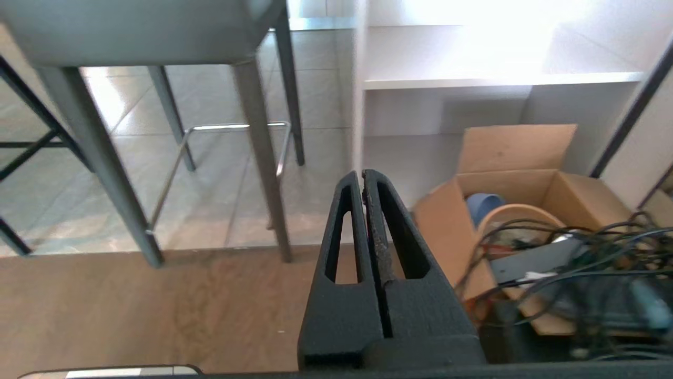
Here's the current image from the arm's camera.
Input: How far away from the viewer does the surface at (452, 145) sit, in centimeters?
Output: 107.7 centimeters
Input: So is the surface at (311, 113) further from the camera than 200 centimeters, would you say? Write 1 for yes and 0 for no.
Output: 0
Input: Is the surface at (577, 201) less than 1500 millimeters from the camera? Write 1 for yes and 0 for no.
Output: 1
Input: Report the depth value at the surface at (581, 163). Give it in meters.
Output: 0.843 meters
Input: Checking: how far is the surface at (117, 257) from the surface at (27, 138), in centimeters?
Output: 90.3 centimeters
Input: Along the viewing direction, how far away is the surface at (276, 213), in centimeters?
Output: 78.4 centimeters
